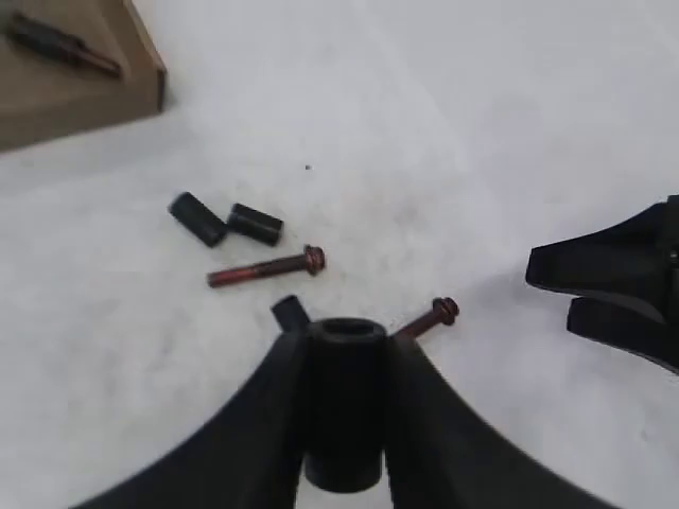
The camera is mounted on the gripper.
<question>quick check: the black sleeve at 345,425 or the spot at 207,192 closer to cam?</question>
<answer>the black sleeve at 345,425</answer>
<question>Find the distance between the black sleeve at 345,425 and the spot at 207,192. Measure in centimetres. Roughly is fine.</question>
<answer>27 centimetres</answer>
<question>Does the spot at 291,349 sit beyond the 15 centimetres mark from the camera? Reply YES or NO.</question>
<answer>NO</answer>
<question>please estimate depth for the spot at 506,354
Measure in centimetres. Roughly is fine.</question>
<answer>36 centimetres</answer>
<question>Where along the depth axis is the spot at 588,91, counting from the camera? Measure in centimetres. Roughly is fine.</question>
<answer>51 centimetres</answer>
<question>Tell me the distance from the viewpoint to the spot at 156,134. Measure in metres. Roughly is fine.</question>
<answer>0.35 metres</answer>
